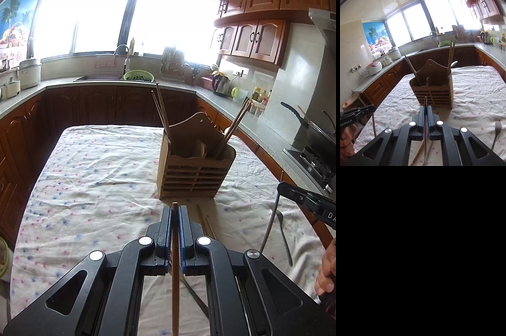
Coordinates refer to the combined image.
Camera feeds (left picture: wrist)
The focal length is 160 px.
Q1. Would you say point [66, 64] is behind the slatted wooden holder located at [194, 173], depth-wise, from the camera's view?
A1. yes

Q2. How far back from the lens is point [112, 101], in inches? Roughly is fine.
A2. Roughly 50 inches.

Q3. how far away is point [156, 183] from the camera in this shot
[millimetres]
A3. It's 390 millimetres away.

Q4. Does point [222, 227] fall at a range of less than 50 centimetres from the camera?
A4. yes

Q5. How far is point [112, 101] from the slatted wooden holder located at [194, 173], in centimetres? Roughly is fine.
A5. Around 124 centimetres.

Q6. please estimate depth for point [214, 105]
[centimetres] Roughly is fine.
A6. Around 107 centimetres.

